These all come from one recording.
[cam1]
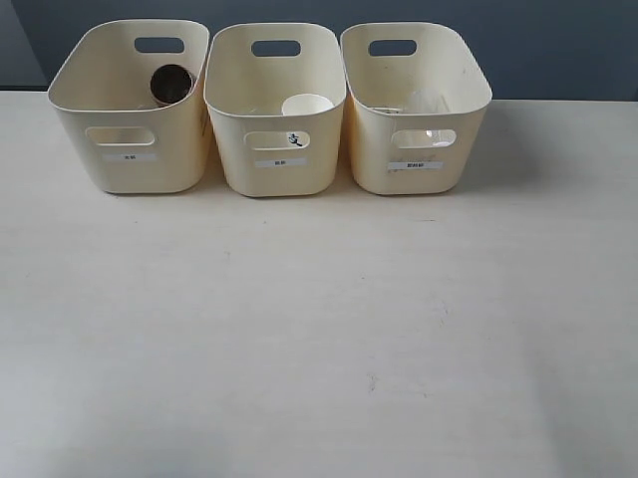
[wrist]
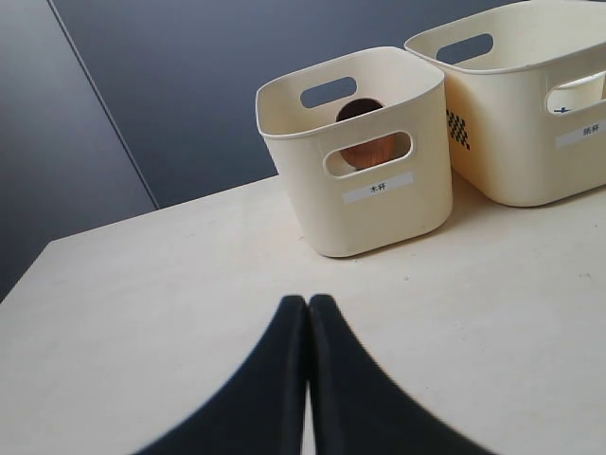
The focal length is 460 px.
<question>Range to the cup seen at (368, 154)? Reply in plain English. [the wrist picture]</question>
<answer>From where the picture was taken, the cup seen at (368, 154) is about 21.7 inches away.</answer>
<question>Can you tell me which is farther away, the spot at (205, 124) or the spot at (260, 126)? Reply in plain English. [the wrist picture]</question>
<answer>When the spot at (205, 124) and the spot at (260, 126) are compared by camera distance, the farther is the spot at (205, 124).</answer>
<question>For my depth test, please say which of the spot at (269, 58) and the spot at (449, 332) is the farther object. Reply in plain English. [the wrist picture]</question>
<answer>Between the spot at (269, 58) and the spot at (449, 332), the greater distance from the camera belongs to the spot at (269, 58).</answer>
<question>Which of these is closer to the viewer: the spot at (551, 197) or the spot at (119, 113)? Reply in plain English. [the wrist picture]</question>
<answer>Weighing the spot at (551, 197) against the spot at (119, 113) for camera distance, the nearer is the spot at (551, 197).</answer>
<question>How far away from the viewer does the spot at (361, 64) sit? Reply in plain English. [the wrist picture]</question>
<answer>The estimated depth of the spot at (361, 64) from the camera is 24.5 inches.</answer>
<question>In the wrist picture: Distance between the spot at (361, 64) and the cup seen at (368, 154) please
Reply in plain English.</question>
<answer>distance from the spot at (361, 64) to the cup seen at (368, 154) is roughly 5.7 inches</answer>
